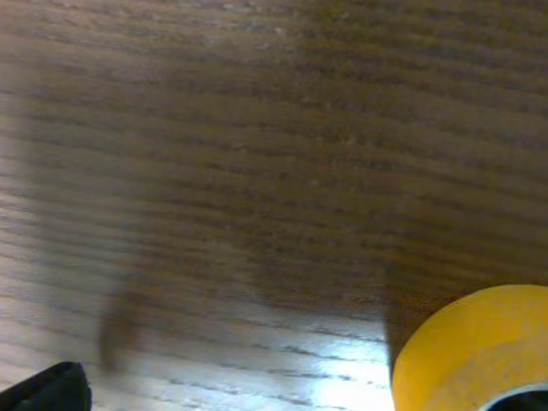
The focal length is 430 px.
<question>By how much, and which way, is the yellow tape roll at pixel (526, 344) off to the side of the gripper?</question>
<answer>1.6 in right</answer>
